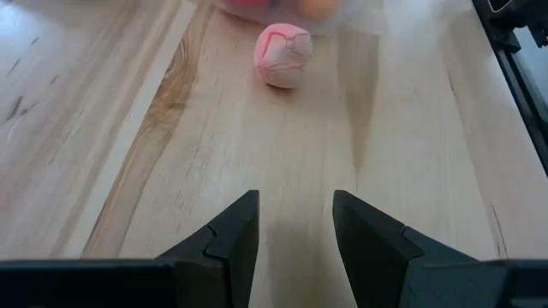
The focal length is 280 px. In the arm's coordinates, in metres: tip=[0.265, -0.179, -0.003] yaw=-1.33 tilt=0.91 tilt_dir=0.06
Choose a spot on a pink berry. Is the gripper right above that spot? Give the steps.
Pink berry: pixel (285, 55)
Spot straight below the gripper: (294, 213)
Error right in the image ≈ -0.009 m
Error up in the image ≈ 0.070 m
Image right, in the arm's axes = (cos(yaw), sin(yaw)) = (cos(-1.33), sin(-1.33)) = (0.238, -0.971)
Image up, in the arm's axes = (-sin(yaw), cos(yaw)) = (0.971, 0.238)
Move = error right × image right + error up × image up = -0.009 × (0.238, -0.971) + 0.070 × (0.971, 0.238) = (0.066, 0.025) m
New position = tip + move = (0.265, -0.179) + (0.066, 0.025) = (0.331, -0.154) m
Distance to move = √(0.066² + 0.025²) = 0.071 m
Lined up (within 0.02 m)? 0.071 ≥ 0.02, so no
